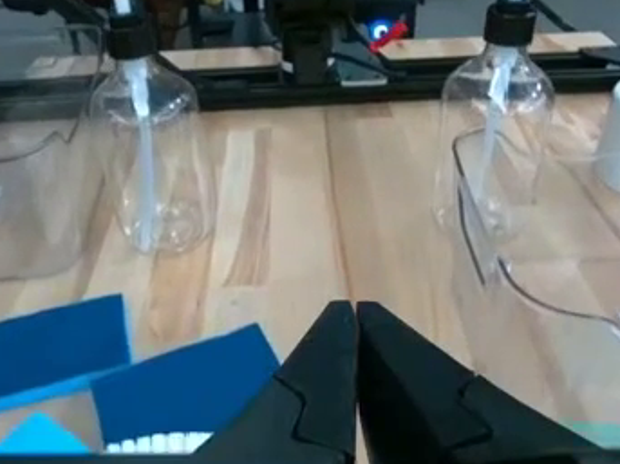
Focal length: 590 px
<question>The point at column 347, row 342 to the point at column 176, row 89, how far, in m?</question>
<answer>0.35 m or so.</answer>
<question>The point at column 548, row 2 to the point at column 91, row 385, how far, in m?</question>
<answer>3.88 m or so.</answer>
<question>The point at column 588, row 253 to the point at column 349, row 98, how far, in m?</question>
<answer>0.31 m or so.</answer>
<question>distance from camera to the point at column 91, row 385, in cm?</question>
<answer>Around 34 cm.</answer>
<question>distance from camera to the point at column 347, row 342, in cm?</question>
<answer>It's 9 cm away.</answer>
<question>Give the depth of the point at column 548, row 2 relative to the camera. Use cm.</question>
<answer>356 cm from the camera.</answer>
